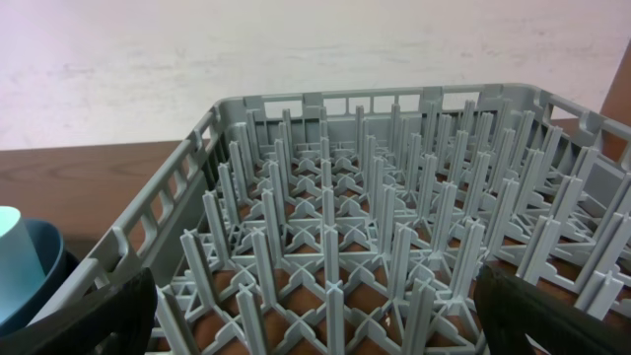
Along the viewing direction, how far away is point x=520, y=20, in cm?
approx. 53cm

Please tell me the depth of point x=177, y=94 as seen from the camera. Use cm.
approx. 58cm

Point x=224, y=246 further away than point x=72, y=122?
no

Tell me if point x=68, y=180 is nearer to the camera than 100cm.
yes

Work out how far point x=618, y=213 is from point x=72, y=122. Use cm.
approx. 81cm

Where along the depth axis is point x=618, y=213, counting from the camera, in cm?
approx. 29cm

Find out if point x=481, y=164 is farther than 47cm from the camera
no

